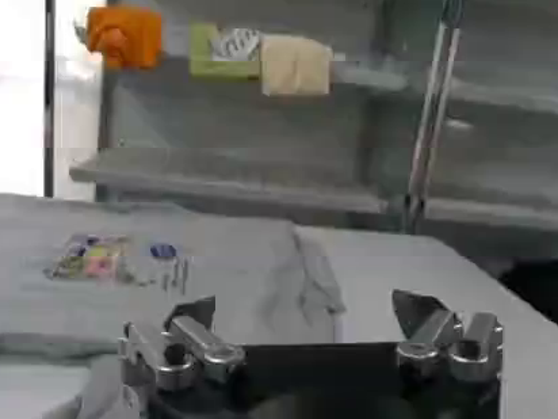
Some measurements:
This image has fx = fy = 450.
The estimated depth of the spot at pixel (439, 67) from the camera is 1.1 metres.
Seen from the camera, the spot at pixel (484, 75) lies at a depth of 1.7 metres.
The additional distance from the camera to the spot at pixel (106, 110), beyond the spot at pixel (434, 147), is 0.4 metres.
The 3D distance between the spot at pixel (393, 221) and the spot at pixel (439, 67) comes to 0.4 metres.
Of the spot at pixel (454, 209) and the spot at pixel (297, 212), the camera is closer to the spot at pixel (454, 209).
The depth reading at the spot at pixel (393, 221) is 1.3 metres.
